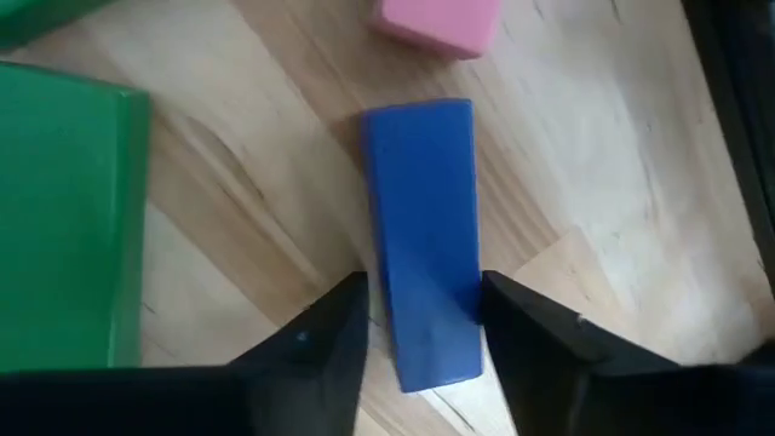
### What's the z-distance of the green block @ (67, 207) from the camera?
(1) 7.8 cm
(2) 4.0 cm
(1)

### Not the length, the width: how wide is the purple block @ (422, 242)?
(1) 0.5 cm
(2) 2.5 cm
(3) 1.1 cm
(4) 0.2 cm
(2)

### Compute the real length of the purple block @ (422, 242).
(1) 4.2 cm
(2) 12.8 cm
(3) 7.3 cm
(3)

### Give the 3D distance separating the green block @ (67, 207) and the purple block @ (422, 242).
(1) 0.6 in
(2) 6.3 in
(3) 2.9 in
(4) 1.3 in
(3)

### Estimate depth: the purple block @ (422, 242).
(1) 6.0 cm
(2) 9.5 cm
(2)

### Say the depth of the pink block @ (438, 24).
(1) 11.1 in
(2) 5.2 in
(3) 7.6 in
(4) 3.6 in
(4)

